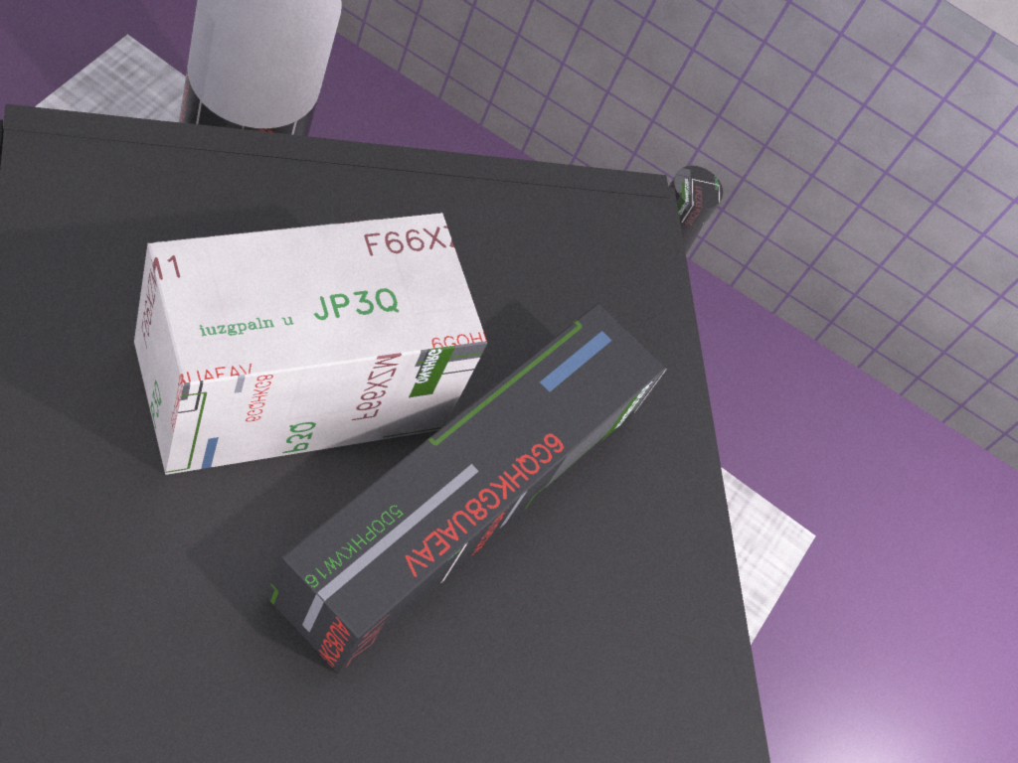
the box at (x=460, y=487) measured width: 1.9 in
longest extent of the box at (x=460, y=487): 7.6 in
